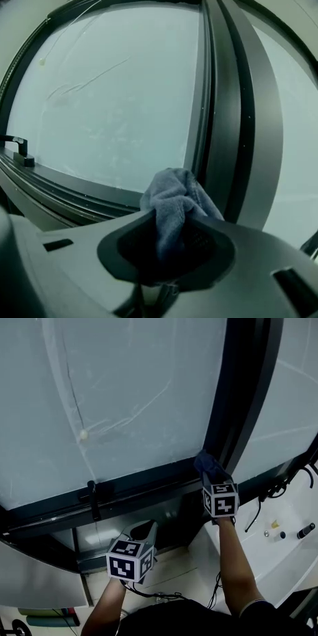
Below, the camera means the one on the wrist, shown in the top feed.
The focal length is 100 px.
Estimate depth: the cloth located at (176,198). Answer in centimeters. Around 9.3 centimeters.
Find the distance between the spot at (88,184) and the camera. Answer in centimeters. The camera is 17.3 centimeters from the spot at (88,184).
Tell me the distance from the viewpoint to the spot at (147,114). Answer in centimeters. I'd estimate 17.3 centimeters.
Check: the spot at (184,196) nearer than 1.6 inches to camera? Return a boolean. false
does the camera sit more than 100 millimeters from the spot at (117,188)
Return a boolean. true
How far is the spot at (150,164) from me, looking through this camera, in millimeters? 177 millimeters or so.
